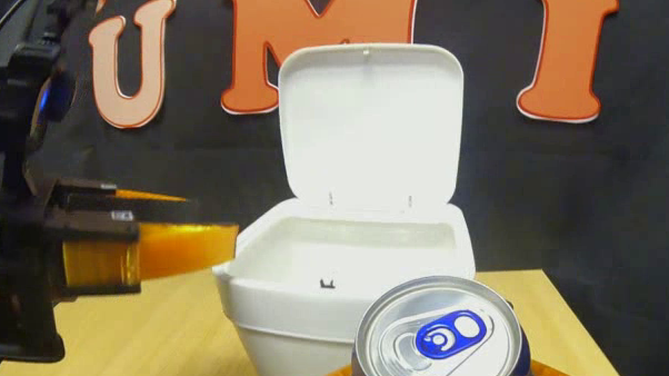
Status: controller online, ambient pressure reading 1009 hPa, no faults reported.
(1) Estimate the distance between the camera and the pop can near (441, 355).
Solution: 9.3 cm
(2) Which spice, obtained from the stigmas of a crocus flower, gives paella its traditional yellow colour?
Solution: Saffron
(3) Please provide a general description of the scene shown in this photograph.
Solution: A small white bin with its hinged lid raised stands on a light wooden table, in front of a dark backdrop bearing large orange letters. A metal drink can with a blue tab is in the foreground at the bottom edge. A black mechanism with an orange finger extends into view from the left.
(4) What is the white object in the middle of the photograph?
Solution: It is a small bin with its hinged lid open.
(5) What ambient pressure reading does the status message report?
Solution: 1009 hPa
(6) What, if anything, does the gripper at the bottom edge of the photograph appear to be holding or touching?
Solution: It appears to be holding a drink can between its orange fingers.
